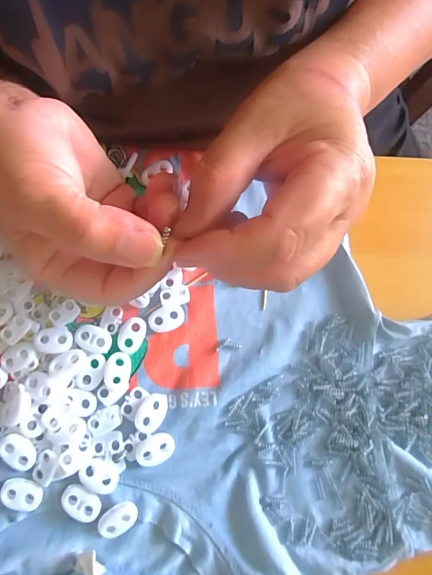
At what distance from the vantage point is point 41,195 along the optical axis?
0.142 metres

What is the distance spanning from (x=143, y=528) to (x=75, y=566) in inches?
1.61

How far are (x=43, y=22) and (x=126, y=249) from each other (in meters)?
0.116

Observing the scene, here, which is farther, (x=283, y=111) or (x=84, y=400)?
(x=84, y=400)

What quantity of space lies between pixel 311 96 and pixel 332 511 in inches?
8.71

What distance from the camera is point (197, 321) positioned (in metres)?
0.249

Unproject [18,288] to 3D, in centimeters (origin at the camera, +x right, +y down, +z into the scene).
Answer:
(-12.3, 0.0, 23.1)

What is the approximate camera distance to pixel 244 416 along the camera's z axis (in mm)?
243

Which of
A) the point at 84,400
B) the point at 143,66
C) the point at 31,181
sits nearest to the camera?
the point at 31,181

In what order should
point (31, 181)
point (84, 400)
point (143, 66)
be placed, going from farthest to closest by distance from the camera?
point (84, 400) > point (143, 66) > point (31, 181)

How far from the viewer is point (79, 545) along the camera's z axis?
0.218 metres

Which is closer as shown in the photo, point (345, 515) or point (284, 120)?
point (284, 120)

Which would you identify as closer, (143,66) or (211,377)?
(143,66)

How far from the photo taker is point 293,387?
0.250 meters

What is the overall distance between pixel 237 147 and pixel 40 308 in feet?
0.523

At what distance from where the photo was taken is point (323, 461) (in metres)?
0.246

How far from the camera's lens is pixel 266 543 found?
22.8cm

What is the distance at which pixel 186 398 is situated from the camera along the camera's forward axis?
9.37 inches

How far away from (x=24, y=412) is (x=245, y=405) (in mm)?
127

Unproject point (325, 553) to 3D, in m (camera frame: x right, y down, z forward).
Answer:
(0.058, 0.145, 0.237)

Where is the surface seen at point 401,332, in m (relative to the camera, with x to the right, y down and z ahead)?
(0.111, 0.026, 0.257)

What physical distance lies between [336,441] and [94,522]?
0.474ft

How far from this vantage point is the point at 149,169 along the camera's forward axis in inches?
10.11
